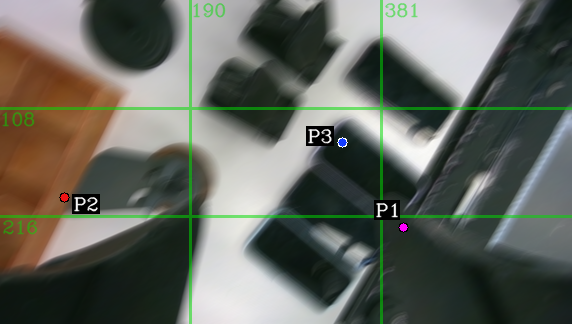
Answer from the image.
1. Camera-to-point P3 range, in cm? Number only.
40.6
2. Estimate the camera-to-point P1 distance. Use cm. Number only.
11.0
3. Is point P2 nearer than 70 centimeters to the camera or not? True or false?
true
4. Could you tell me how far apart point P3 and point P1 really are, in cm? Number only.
30.2
